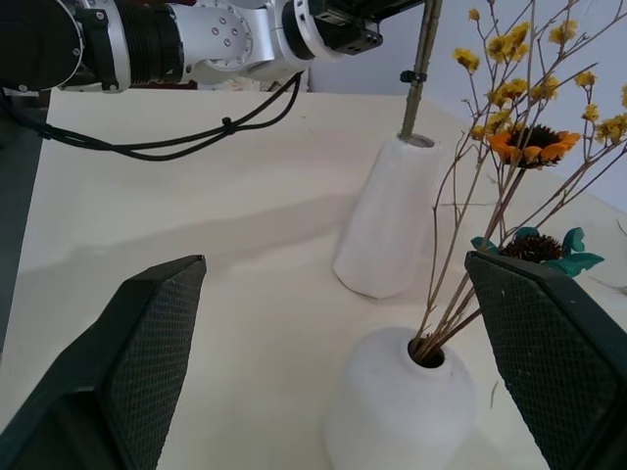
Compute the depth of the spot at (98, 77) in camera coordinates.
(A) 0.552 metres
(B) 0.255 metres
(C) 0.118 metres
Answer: B
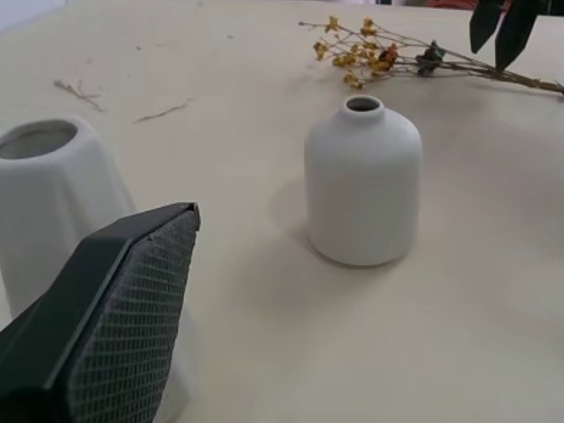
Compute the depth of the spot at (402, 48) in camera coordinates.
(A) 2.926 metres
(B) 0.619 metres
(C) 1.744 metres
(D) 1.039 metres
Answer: B
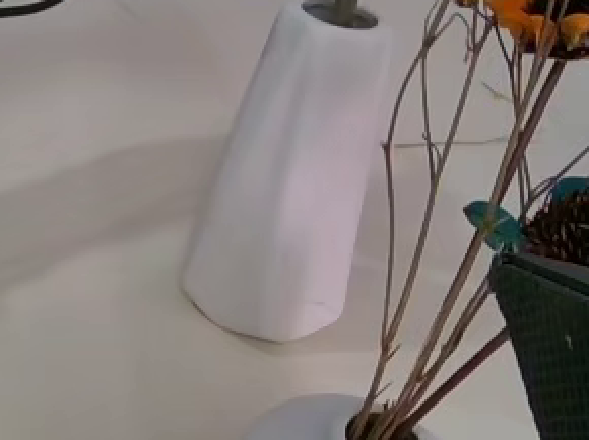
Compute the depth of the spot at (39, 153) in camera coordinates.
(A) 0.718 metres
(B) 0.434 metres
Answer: B
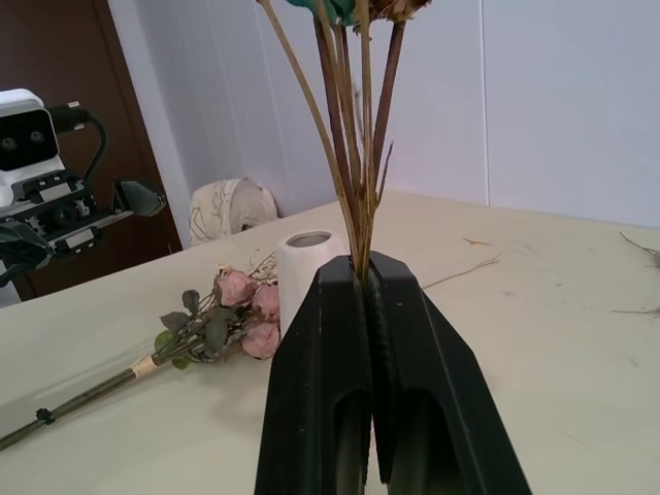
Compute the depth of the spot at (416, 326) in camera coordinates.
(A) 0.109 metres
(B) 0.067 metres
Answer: B
